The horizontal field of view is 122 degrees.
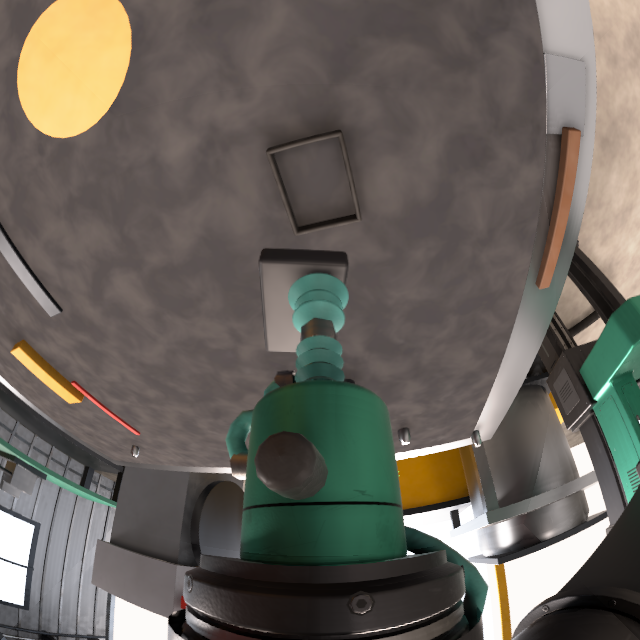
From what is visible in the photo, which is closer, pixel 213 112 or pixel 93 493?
pixel 213 112

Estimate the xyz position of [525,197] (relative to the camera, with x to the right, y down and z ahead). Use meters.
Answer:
(0.199, -0.119, 0.228)

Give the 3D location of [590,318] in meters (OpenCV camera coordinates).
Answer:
(1.886, -0.010, 1.500)

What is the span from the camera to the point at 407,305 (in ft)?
1.072

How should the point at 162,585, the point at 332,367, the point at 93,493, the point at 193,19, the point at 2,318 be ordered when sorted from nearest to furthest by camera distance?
the point at 332,367 < the point at 193,19 < the point at 2,318 < the point at 162,585 < the point at 93,493

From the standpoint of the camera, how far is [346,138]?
0.665 feet

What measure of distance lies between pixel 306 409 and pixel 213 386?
0.414m

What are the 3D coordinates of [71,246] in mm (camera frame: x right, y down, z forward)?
(-281, -83, 252)

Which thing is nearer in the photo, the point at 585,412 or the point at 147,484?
the point at 585,412

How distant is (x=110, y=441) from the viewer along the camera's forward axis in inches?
26.46

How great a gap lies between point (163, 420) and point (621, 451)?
38.98 inches

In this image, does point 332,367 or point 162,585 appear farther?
point 162,585

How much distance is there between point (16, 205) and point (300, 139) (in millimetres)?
336

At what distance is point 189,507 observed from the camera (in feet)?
4.615

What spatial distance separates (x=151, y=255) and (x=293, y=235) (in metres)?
0.149

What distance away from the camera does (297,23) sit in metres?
0.136

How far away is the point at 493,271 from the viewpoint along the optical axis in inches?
11.50

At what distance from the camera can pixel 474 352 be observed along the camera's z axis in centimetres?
39.2

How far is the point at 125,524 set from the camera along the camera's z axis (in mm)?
1306

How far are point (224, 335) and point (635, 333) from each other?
723 millimetres

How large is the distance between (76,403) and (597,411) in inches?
48.13

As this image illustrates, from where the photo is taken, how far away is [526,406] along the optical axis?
1171 mm

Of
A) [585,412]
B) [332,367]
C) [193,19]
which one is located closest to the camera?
[332,367]
